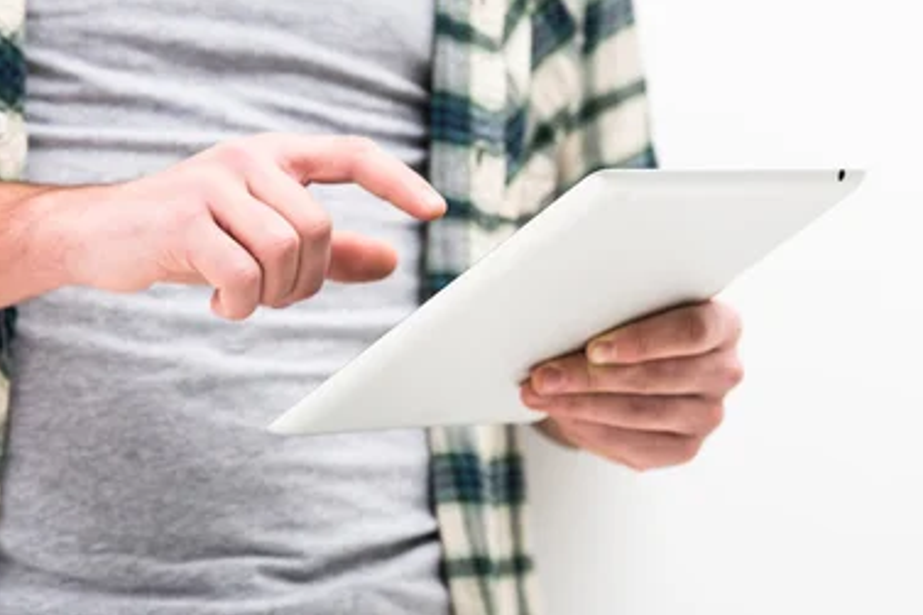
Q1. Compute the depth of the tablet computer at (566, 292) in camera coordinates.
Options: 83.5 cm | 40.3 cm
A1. 83.5 cm

